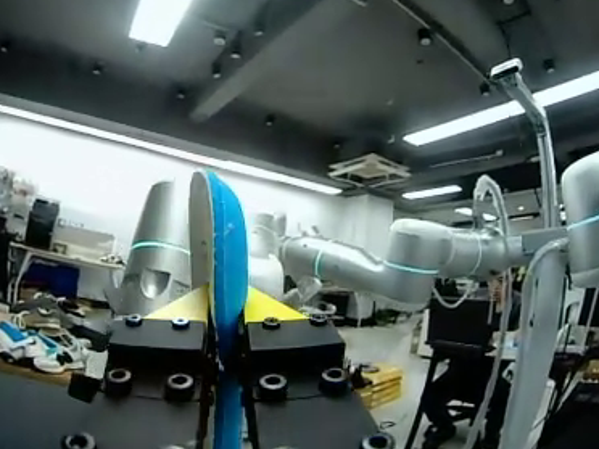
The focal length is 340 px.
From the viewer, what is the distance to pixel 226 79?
3413 mm

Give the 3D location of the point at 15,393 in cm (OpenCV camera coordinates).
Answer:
(-55.2, 40.3, 46.5)

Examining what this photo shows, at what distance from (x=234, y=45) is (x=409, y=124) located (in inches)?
122.36

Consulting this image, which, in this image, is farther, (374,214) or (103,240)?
(374,214)

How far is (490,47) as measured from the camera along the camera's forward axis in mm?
2654

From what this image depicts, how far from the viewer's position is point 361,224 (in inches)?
258.10

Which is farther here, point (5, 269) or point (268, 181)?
point (268, 181)

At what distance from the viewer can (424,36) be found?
288.3cm

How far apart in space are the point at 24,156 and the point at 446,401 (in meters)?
5.27

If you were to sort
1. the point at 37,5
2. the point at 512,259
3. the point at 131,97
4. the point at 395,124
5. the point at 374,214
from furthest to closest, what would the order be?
the point at 374,214, the point at 395,124, the point at 131,97, the point at 37,5, the point at 512,259

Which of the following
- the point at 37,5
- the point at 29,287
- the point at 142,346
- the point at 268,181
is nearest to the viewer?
the point at 142,346

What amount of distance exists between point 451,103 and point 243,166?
3.39m

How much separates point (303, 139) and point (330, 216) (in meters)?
1.68

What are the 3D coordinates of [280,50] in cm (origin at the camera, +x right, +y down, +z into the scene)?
(-12.5, -157.9, 282.5)

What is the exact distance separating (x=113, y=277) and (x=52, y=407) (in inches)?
153.13

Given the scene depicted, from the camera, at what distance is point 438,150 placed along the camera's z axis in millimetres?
4996

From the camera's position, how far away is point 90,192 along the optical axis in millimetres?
4056

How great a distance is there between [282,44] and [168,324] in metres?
3.10

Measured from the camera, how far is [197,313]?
3.81 inches

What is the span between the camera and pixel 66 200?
3.86m

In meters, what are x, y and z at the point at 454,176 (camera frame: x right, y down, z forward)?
(2.642, -0.688, 5.276)

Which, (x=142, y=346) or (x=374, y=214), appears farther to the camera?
(x=374, y=214)

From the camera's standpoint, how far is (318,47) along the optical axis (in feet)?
10.95
